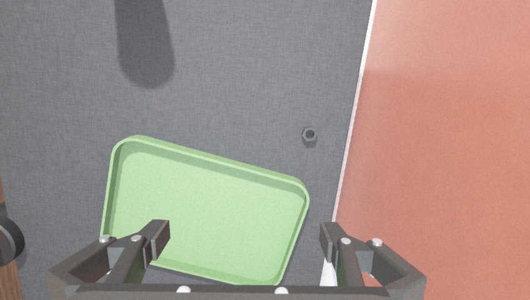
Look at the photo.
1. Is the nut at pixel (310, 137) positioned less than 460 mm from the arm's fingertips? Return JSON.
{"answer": true}
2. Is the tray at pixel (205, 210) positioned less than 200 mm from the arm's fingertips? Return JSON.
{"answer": false}
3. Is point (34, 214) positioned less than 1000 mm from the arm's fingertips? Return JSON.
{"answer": true}
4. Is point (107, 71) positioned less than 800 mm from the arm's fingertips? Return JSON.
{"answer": true}
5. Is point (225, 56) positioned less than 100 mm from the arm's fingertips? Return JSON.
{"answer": false}
